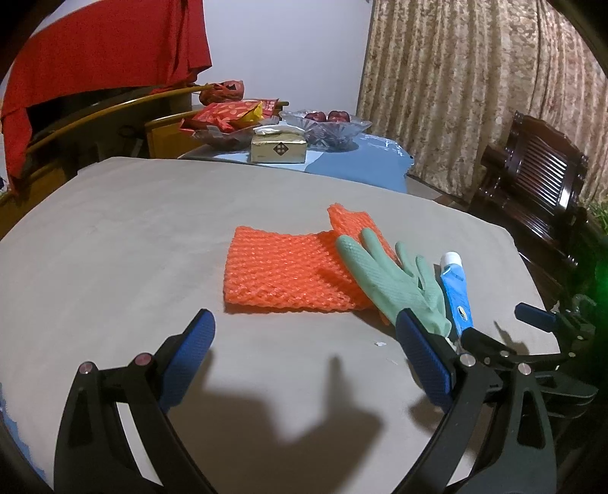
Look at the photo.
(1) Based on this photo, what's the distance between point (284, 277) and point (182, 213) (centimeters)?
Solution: roughly 21.9cm
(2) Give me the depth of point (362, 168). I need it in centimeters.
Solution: 51.7cm from the camera.
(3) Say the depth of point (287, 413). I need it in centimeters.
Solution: Maybe 13.5cm.
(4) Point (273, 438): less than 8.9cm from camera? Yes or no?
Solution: no
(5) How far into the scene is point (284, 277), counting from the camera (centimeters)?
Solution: Close to 20.3cm.
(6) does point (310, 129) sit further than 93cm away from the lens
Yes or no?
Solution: no
